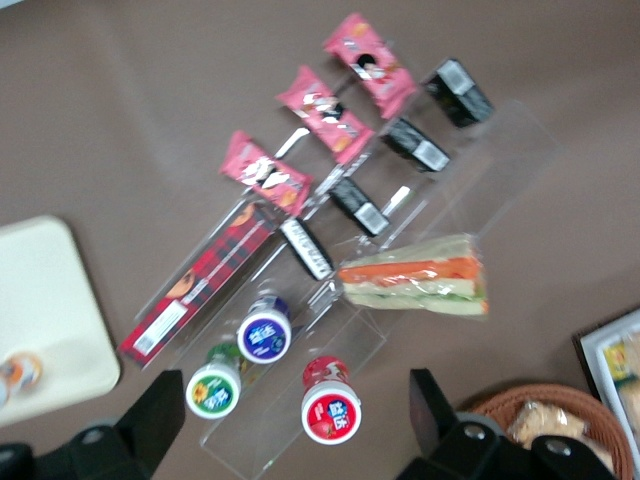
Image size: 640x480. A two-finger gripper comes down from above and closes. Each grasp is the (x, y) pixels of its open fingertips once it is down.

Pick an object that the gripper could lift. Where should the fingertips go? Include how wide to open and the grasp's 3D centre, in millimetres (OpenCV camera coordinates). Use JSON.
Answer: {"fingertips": [[452, 139], [470, 155]], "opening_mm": 29, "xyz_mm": [158, -107, 444]}

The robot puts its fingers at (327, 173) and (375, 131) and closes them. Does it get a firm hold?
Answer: No

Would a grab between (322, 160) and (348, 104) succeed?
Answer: Yes

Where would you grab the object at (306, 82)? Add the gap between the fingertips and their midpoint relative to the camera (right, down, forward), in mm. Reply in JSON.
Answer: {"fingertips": [[305, 138], [340, 100]], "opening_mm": 69, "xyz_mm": [-2, -160, 511]}

